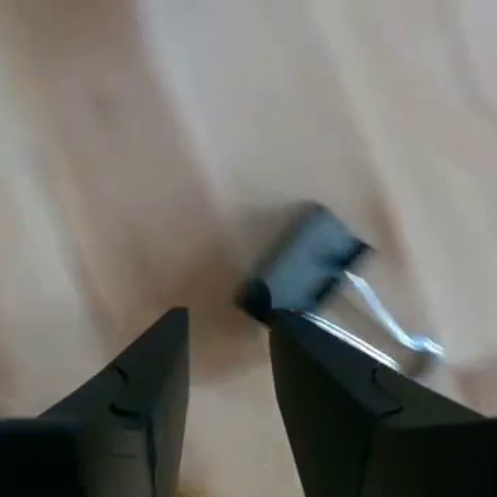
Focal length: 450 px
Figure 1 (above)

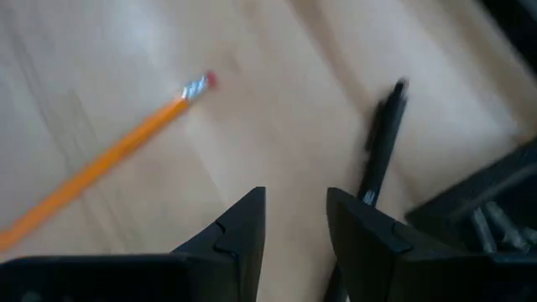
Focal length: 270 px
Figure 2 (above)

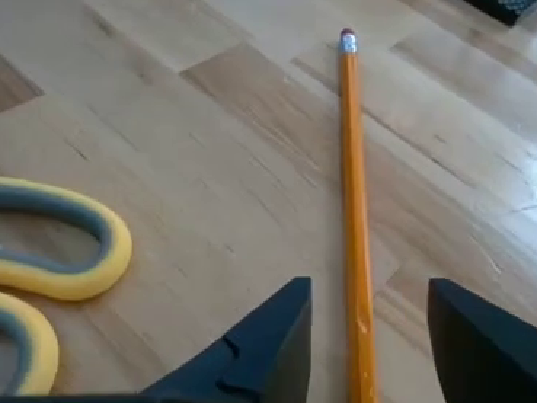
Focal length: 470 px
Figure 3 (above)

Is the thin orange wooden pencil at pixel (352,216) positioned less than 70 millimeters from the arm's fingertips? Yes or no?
Yes
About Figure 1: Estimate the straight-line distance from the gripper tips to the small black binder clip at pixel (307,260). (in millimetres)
About 25 millimeters
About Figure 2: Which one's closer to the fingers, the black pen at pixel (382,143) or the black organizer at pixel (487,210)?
The black pen
